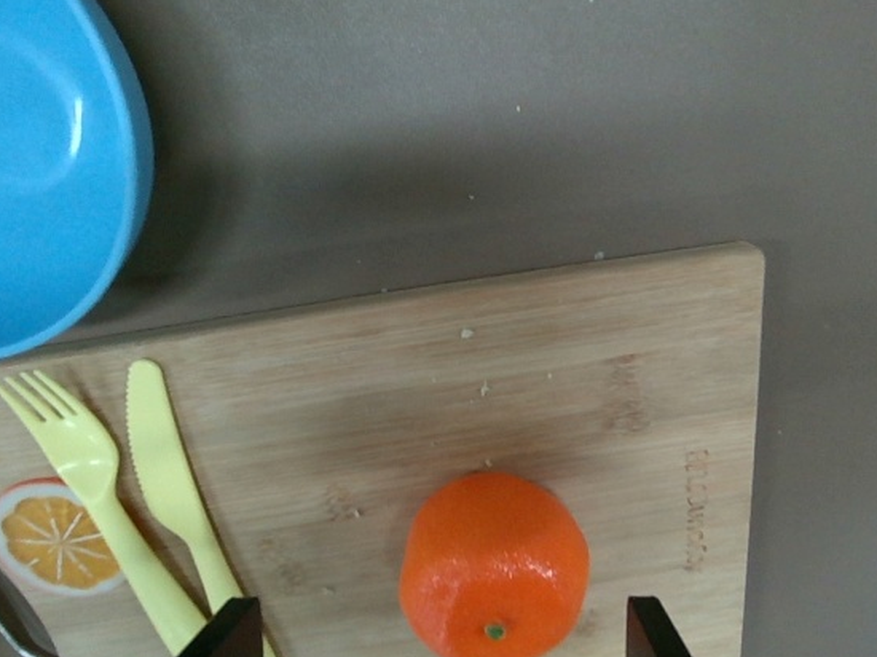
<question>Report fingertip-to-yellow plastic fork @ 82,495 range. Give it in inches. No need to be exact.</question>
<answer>6</answer>
